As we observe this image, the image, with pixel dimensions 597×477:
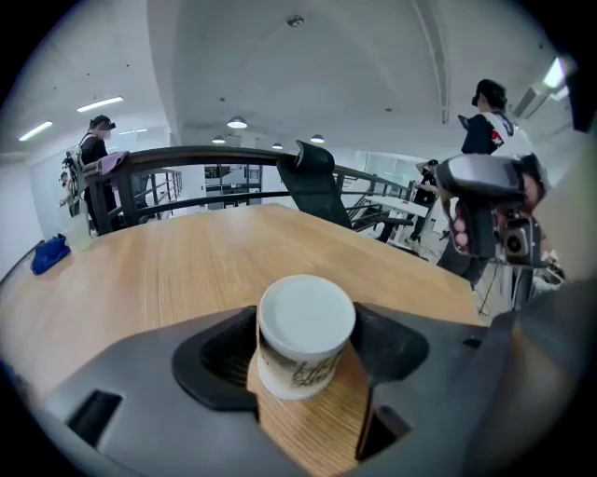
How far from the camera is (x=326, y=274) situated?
0.810ft

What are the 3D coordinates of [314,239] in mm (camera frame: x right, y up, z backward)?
(34, -8, -371)

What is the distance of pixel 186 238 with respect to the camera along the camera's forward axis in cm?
30.4

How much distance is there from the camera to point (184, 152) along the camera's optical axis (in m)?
0.416

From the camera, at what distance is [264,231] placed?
1.286 feet

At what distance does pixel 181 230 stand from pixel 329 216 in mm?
704

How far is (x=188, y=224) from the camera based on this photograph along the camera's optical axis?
388mm

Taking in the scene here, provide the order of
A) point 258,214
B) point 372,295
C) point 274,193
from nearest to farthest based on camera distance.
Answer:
1. point 372,295
2. point 258,214
3. point 274,193

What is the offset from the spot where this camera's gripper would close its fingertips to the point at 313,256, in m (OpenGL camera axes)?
(0.017, 0.011, -0.188)

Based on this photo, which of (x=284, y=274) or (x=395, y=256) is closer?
(x=284, y=274)

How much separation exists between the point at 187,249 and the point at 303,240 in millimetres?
279

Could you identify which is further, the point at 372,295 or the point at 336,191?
the point at 336,191

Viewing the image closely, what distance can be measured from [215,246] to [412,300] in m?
0.408

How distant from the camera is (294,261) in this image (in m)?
0.276

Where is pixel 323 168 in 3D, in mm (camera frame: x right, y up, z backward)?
(129, 420, -804)

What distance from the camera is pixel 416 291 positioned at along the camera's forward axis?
8.35 inches

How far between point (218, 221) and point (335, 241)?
37.8 centimetres

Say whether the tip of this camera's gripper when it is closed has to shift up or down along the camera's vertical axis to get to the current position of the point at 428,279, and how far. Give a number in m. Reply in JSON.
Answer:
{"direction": "down", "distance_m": 0.042}

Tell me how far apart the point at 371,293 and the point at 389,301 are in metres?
0.032

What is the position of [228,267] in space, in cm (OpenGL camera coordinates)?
(-13.3, -5.6, -23.5)

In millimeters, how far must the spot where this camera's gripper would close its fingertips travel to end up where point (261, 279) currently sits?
133

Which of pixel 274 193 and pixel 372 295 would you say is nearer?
pixel 372 295

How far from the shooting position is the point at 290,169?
0.661 metres

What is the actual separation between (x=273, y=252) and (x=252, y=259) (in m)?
0.051

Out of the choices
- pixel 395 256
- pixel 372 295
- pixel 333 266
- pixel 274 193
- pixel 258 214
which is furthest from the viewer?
pixel 274 193

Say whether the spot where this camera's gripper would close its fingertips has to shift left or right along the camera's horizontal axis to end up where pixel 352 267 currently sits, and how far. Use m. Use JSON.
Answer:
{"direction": "right", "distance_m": 0.093}

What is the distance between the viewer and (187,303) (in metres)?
0.154
